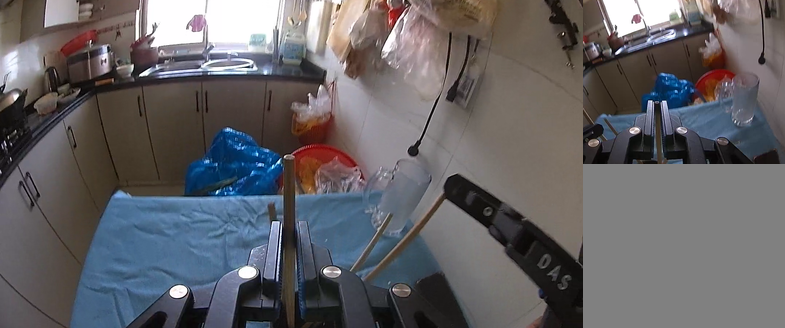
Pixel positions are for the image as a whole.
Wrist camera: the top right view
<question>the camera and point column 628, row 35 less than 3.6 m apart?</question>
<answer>Yes</answer>
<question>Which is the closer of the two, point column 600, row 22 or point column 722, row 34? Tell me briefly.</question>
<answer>I'd say point column 722, row 34.</answer>
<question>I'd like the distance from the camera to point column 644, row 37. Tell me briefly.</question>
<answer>I'd estimate 1.65 m.</answer>
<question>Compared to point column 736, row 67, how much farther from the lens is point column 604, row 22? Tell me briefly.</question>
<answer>Roughly 0.63 m farther from the camera.</answer>
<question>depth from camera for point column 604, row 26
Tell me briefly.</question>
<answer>I'd estimate 1.56 m.</answer>
